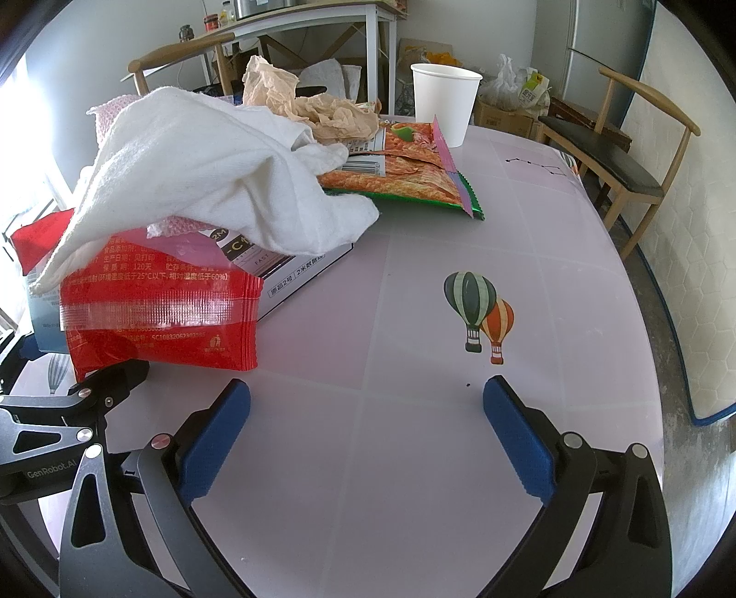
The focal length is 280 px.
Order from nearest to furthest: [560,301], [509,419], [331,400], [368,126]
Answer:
[509,419] < [331,400] < [560,301] < [368,126]

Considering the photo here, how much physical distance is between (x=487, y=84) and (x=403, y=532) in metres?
1.630

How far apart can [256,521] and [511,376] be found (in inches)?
5.09

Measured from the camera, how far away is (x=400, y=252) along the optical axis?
0.163m

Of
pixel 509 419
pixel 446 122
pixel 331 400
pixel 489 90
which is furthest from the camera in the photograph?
pixel 489 90

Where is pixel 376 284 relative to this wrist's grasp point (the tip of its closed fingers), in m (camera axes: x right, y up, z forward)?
(0.004, 0.047, 0.020)

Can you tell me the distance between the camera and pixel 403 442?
0.104 meters

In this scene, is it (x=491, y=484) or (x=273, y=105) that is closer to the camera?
(x=491, y=484)

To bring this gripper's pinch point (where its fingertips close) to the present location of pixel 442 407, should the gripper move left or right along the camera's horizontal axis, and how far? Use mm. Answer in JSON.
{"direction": "right", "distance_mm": 32}

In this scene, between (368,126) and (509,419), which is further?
(368,126)

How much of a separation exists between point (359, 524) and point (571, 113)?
1381mm

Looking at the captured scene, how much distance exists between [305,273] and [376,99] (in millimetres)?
944

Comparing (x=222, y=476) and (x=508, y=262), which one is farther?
(x=508, y=262)

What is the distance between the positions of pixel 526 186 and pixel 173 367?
0.988ft

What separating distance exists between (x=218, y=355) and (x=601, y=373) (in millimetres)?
193

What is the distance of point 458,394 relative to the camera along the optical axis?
0.375 feet

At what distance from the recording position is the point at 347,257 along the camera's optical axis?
162 millimetres

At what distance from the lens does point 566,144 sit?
1.846 ft

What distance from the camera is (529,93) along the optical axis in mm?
1110

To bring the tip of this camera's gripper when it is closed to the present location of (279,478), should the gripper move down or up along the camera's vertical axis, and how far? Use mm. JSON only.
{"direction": "down", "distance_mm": 34}

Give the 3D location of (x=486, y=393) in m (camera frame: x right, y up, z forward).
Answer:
(0.049, -0.036, 0.102)

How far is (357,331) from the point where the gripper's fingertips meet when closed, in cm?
2.5

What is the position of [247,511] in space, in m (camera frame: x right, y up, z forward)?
(-0.049, -0.085, 0.085)

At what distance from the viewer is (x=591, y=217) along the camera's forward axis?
0.642 feet

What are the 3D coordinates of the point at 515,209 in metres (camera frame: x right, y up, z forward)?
(0.118, 0.074, 0.191)

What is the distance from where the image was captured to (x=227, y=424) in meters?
0.080

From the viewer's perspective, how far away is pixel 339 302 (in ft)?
0.471
